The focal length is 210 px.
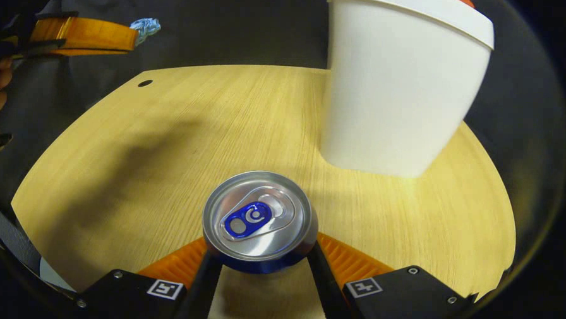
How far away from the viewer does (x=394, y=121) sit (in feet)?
0.630

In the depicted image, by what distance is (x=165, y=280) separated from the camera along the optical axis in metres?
0.070

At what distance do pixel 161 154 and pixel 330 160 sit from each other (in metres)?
0.249

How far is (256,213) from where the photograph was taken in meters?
0.092

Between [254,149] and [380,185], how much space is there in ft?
0.609

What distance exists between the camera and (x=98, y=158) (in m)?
0.253

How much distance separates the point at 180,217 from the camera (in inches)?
8.01

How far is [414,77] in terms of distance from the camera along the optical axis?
147 millimetres

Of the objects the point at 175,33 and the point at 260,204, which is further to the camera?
the point at 175,33

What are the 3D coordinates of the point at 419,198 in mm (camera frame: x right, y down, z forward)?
(195, 64, 235)

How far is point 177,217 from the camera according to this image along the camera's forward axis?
0.203 meters

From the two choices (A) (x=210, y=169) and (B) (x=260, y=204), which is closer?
(B) (x=260, y=204)

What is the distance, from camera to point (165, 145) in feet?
0.937

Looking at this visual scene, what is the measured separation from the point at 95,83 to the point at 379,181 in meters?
0.866

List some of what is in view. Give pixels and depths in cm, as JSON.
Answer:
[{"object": "silver-topped blue pop can", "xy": [259, 221], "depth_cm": 9.0}]

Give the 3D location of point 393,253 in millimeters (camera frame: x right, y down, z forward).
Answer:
(129, 121, 183)

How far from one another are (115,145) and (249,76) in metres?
0.353

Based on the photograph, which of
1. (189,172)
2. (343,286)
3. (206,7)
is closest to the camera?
(343,286)
